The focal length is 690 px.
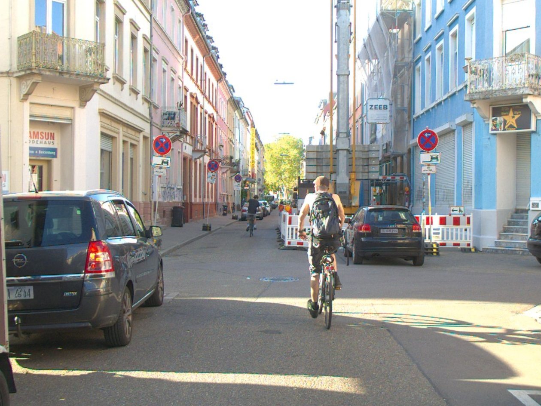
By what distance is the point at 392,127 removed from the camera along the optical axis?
3202 cm

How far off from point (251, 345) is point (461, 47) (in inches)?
737

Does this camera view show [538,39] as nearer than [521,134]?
Yes

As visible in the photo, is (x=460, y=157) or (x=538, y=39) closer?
(x=538, y=39)

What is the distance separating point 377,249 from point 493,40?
25.8ft

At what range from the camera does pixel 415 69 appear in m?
31.7

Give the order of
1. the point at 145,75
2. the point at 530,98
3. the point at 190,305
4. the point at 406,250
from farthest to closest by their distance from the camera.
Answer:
the point at 145,75 → the point at 530,98 → the point at 406,250 → the point at 190,305

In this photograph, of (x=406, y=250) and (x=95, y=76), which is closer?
(x=406, y=250)

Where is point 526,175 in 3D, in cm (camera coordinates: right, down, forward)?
(781, -79, 2095)

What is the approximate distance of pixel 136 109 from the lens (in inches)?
1082

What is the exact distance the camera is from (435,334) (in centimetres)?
808

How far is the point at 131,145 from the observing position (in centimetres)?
2696

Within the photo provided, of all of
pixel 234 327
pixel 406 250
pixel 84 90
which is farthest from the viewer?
pixel 84 90

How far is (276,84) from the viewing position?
4664cm

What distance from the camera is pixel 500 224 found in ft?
66.9

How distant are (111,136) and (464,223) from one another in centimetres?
1235

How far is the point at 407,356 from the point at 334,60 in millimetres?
23152

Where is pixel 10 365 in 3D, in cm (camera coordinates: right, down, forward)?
(-164, 97, 444)

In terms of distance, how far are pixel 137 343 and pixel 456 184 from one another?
60.7 ft

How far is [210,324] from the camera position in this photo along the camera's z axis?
862 cm

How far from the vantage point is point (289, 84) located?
46.7 m

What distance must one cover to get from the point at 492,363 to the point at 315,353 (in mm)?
1775

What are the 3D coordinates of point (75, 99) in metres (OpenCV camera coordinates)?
(-5.73, -2.90, 20.62)
